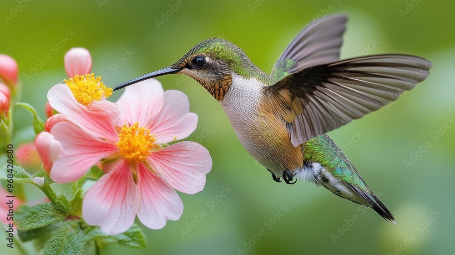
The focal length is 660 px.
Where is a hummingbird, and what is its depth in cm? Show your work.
Position in the image: (302, 103)
Endpoints: (116, 87), (396, 98)
Apparent span = √((396 - 116)² + (98 - 87)²) = 280 px
Actual span ≈ 7.3 cm
Distance from the camera = focal length × actual span / apparent span = 660 × 7.3 / 280 = 17.2 cm
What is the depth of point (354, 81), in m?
0.160
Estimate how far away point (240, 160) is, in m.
0.241
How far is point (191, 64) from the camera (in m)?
0.169
